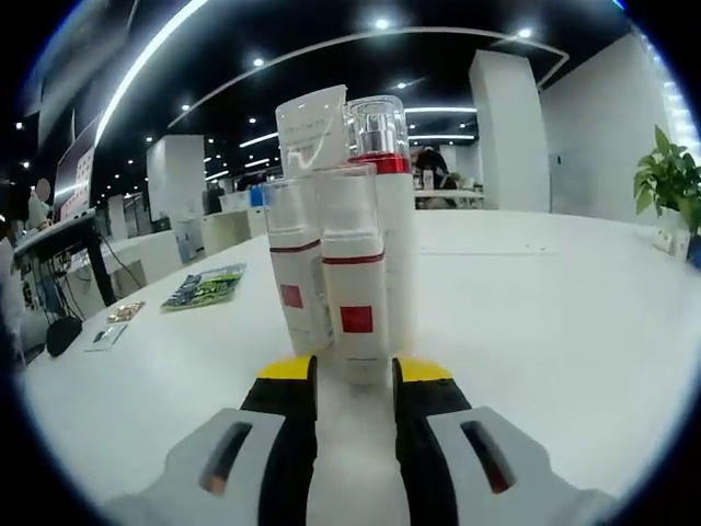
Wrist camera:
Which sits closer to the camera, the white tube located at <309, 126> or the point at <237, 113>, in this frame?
white tube located at <309, 126>
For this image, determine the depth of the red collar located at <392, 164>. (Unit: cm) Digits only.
12.1
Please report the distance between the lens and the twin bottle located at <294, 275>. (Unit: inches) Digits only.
5.2
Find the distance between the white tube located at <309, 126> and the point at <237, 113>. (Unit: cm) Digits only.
487.8
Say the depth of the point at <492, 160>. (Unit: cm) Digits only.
204.3
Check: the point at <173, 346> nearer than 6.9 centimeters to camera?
no
